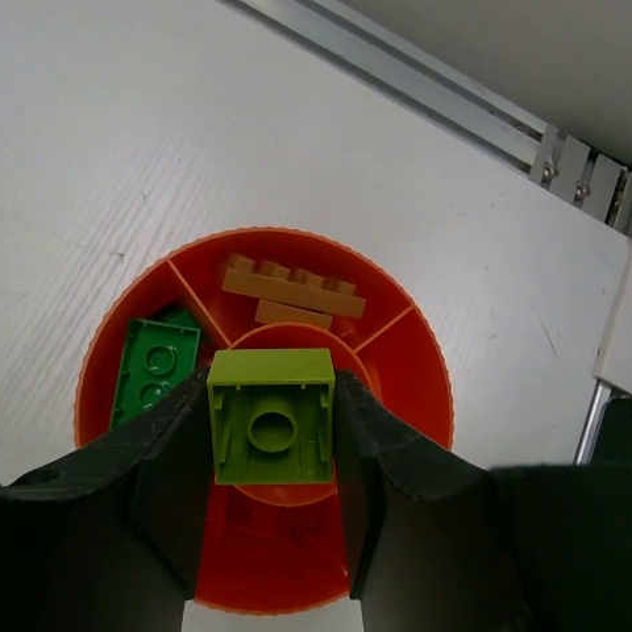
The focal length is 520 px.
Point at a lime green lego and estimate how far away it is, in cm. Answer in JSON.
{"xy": [269, 394], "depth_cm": 13.5}
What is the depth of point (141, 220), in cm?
29.5
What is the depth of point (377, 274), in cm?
22.0
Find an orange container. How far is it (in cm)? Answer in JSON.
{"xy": [271, 556], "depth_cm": 20.8}
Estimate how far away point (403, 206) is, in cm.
33.3
